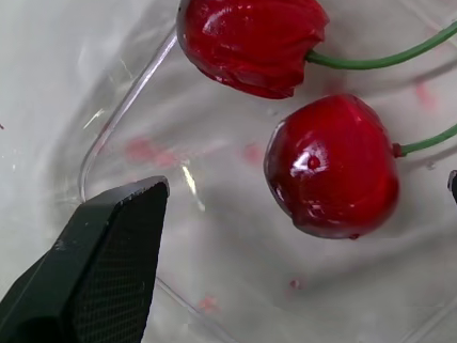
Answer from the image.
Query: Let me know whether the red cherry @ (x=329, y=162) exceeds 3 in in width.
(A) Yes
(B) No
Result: B
